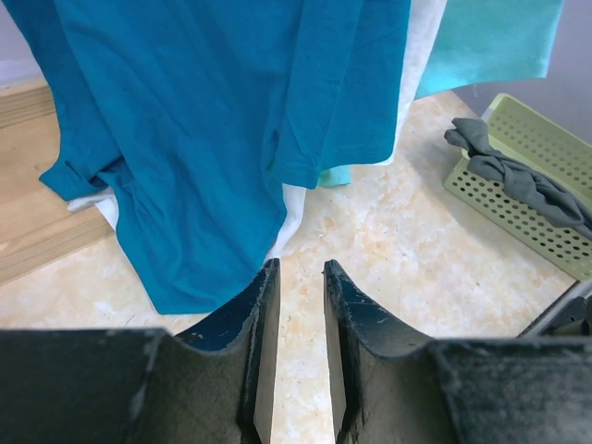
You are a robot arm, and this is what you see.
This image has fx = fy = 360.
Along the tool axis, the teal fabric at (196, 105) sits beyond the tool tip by 24 centimetres.
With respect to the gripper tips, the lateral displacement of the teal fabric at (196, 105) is 11 centimetres to the left.
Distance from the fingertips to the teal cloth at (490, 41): 30 centimetres.
